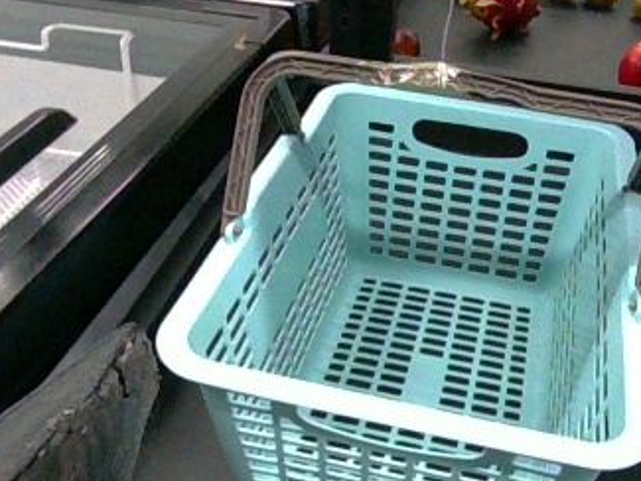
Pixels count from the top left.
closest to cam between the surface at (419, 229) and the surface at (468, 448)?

surface at (468, 448)

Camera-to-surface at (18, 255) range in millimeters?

596

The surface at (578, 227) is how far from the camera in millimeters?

724

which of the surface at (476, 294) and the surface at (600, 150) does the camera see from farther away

surface at (476, 294)

